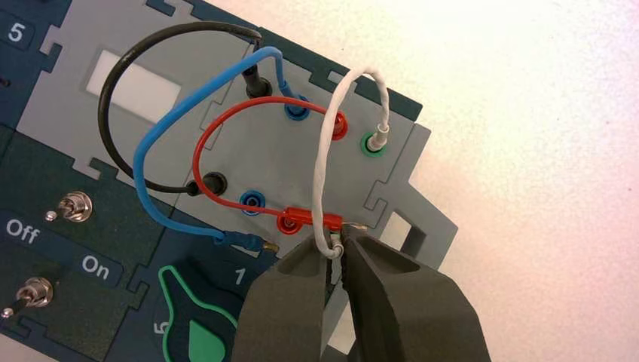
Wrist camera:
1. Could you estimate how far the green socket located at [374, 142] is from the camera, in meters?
0.16 meters
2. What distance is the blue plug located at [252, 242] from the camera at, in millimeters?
156 millimeters
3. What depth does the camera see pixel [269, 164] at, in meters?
0.18 meters
